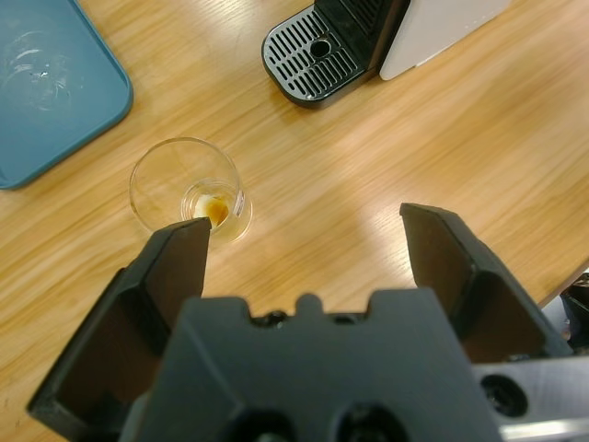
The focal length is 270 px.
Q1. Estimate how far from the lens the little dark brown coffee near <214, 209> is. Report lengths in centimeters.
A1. 25.9 cm

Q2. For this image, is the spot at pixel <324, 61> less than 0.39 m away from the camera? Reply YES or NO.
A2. YES

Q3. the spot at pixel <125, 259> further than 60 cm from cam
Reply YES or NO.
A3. NO

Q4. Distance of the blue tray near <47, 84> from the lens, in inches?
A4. 10.3 in

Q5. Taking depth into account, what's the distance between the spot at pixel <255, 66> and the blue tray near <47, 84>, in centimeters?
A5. 20.7 cm

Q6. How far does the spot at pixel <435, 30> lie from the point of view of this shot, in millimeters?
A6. 235 mm

